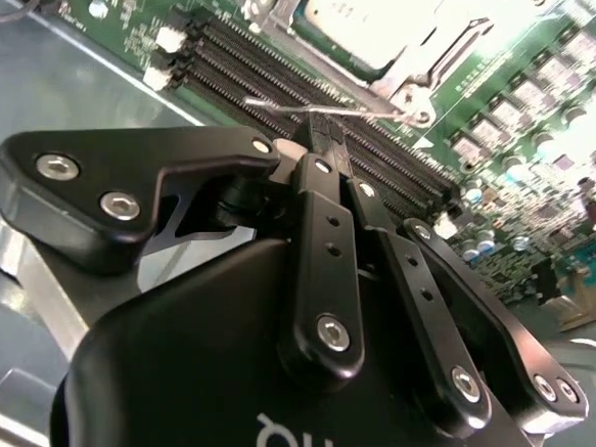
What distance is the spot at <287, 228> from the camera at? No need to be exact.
In camera coordinates, the spot at <287, 228> has a depth of 11 cm.
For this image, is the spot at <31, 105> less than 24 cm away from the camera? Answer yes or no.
yes
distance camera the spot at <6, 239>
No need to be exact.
The camera is separated from the spot at <6, 239> by 7 cm.
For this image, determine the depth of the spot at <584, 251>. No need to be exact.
The spot at <584, 251> sits 20 cm from the camera.
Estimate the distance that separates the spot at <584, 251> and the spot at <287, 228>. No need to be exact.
Taking depth into account, the spot at <584, 251> and the spot at <287, 228> are 17 cm apart.
